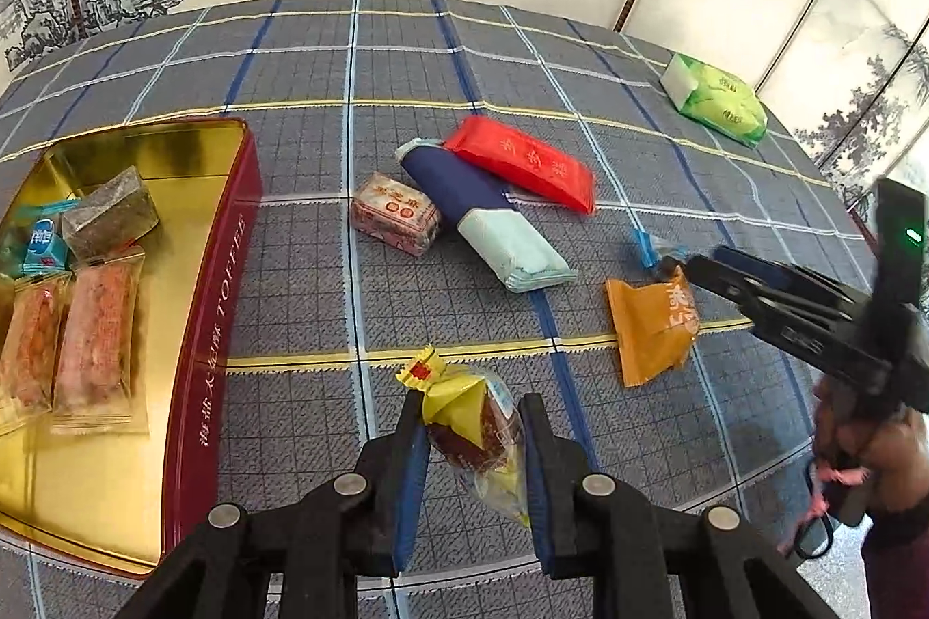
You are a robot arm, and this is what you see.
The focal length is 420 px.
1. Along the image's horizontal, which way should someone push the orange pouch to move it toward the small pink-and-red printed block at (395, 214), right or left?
left
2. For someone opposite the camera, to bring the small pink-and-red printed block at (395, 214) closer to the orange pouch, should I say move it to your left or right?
left
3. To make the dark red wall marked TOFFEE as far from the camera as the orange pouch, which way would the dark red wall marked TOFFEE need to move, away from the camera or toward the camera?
away from the camera
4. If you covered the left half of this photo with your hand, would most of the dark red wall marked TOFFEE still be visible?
no
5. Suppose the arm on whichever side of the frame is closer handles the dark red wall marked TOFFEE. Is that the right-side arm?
no
